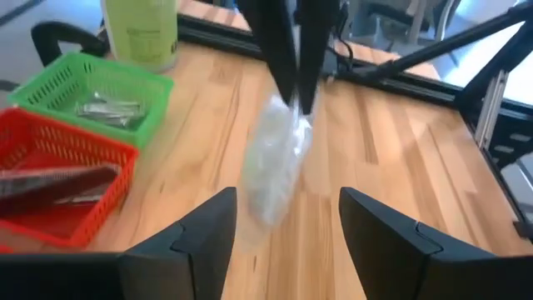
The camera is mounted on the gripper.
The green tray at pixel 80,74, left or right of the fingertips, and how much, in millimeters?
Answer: Around 280 mm left.
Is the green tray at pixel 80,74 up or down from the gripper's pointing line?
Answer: Move the gripper up.
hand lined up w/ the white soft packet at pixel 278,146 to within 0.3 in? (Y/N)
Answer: N
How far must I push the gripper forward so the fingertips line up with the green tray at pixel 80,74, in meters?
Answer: Close to 0.30 m.
